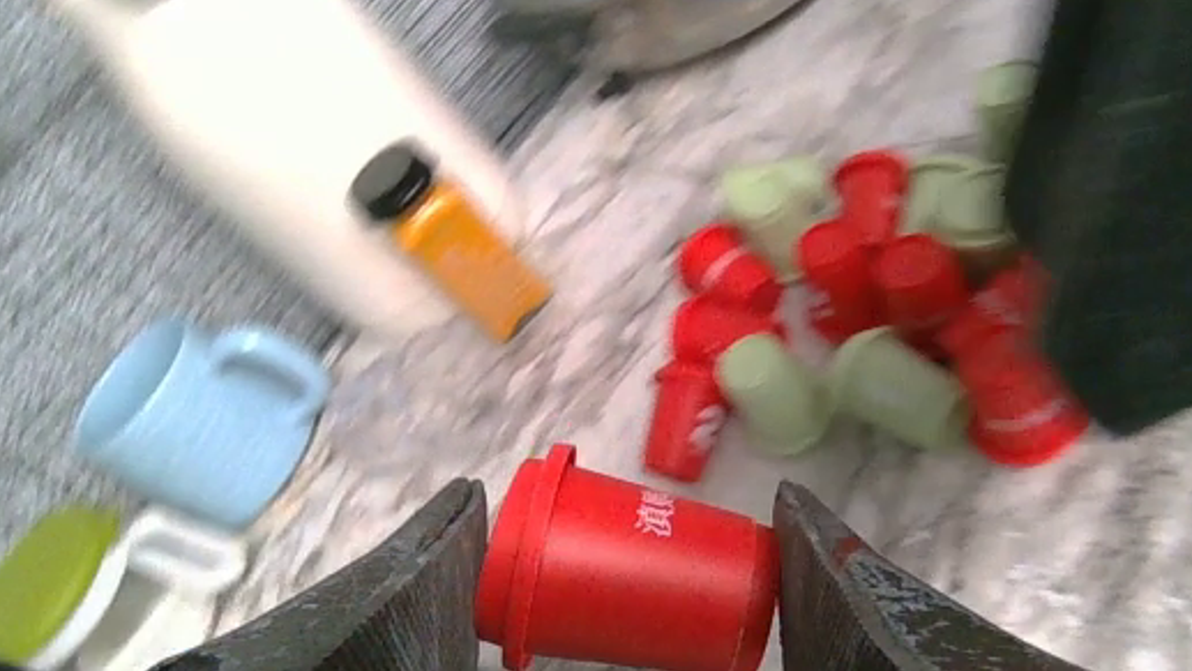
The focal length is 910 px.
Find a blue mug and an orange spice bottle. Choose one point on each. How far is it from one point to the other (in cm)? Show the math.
Blue mug: pixel (197, 418), depth ~ 45.6 cm
Orange spice bottle: pixel (427, 210), depth ~ 42.3 cm
Offset across the image ~ 15.9 cm
Depth offset = 45.6 - 42.3 = 3.3 cm
Total distance = sqrt(offset across the image**2 + depth offset**2) = sqrt(15.9**2 + 3.3**2) = 16.2 cm
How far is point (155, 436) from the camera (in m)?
0.448
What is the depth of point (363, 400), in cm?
45.7
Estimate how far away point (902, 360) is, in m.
0.312
